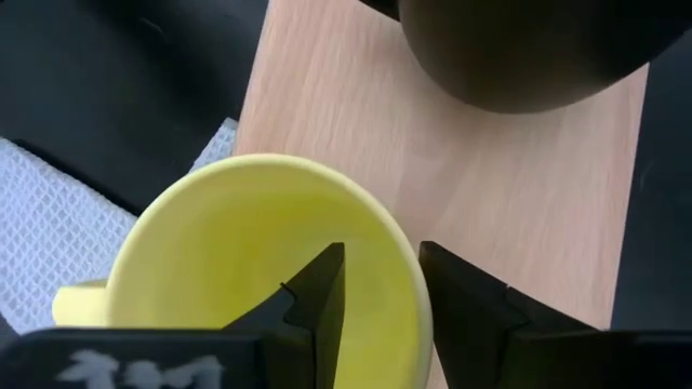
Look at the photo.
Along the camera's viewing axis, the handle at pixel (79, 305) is 10.9 cm out.
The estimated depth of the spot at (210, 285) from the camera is 12.3 cm.
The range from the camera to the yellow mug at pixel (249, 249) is 13.4 cm.
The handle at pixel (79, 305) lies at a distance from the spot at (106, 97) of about 20.6 cm.
